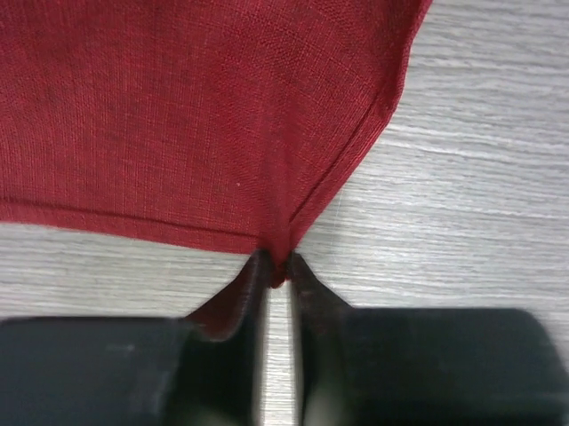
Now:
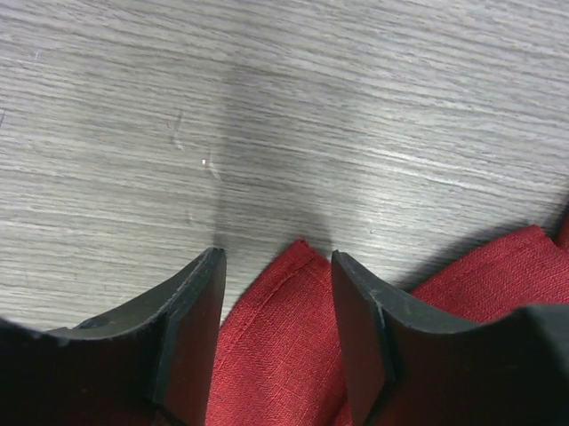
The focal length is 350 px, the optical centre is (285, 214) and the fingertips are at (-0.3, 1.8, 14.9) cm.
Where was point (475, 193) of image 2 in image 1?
[479, 162]
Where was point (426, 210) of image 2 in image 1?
[423, 184]
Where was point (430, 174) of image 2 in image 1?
[425, 144]
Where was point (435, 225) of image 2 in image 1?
[434, 200]
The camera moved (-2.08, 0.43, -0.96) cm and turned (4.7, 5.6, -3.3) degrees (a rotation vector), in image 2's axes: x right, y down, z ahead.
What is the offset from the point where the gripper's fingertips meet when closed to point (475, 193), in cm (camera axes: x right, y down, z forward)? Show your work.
Same point in image 1: (479, 162)
Lens distortion: small
Corrected for the turn = (479, 162) rotated by (-4.7, -5.6, 3.3) degrees = (437, 202)
Parallax in x = 437 − 475 = -38 px
Pixels from centre = 437 − 285 = 152 px
Depth = (focal length × move right − pixels from centre × move ahead) / parallax = (350 × (-2.08) − 152 × (-0.96)) / (-38) = (-728 − (-145.92)) / (-38) = -582.08 / (-38) = 15.3 cm
Right of the camera = (x − centre x) × depth / focal length = (475 − 285) × 15.3 / 350 = 8.3 cm
Down from the camera = (y − centre y) × depth / focal length = (193 − 214) × 15.3 / 350 = -0.9 cm
From the fingertips = (right, down, depth) − fingertips = (8.3, -0.9, 15.3) − (-0.3, 1.8, 14.9) = (8.6, -2.7, 0.4) cm
Is that point where the fingertips would close? no
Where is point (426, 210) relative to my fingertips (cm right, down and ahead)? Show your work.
Same point in image 1: (423, 184)
Lens distortion: small
Corrected for the turn = (423, 184) rotated by (-4.7, -5.6, 3.3) degrees = (385, 220)
Parallax in x = 385 − 426 = -41 px
Pixels from centre = 385 − 285 = 100 px
Depth = (focal length × move right − pixels from centre × move ahead) / parallax = (350 × (-2.08) − 100 × (-0.96)) / (-41) = (-728 − (-96)) / (-41) = -632 / (-41) = 15.4 cm
Right of the camera = (x − centre x) × depth / focal length = (426 − 285) × 15.4 / 350 = 6.2 cm
Down from the camera = (y − centre y) × depth / focal length = (210 − 214) × 15.4 / 350 = -0.2 cm
From the fingertips = (right, down, depth) − fingertips = (6.2, -0.2, 15.4) − (-0.3, 1.8, 14.9) = (6.5, -2.0, 0.5) cm
Is that point where the fingertips would close? no
